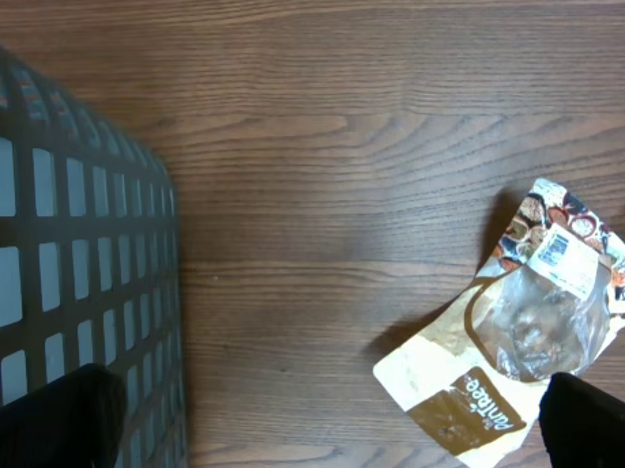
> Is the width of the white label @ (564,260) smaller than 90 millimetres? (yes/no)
yes
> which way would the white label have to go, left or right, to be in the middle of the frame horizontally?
left
